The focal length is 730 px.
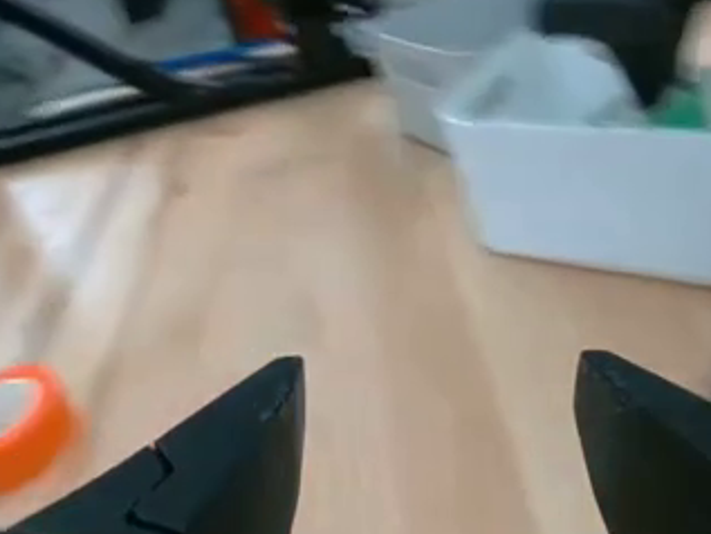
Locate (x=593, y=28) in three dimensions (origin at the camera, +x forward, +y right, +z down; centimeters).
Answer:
(31.1, 10.4, -10.4)

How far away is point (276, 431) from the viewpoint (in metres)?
0.084

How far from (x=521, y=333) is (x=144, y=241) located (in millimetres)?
283

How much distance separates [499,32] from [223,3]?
2.259 metres

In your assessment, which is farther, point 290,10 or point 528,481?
point 290,10

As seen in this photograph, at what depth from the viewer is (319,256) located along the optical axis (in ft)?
1.428

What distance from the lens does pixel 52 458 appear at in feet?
1.101

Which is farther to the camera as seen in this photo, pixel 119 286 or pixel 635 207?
pixel 119 286

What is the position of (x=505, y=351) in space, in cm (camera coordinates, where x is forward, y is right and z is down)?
(33.1, 6.9, 3.9)

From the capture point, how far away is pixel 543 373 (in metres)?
0.315

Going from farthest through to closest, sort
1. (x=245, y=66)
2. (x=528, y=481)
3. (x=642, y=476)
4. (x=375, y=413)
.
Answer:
(x=245, y=66), (x=375, y=413), (x=528, y=481), (x=642, y=476)

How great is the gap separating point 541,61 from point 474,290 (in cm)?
15.3

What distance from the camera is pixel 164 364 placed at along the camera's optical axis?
382mm

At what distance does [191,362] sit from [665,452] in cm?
32.3

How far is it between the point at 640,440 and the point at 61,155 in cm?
69.4

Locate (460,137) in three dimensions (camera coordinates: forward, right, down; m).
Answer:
(0.351, 0.051, -0.063)

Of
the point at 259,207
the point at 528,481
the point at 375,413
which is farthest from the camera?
the point at 259,207

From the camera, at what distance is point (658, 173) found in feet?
0.994

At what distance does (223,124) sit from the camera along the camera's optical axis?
663 mm

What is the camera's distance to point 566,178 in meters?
0.328

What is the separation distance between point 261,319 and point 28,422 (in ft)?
0.411

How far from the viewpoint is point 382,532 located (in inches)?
10.49
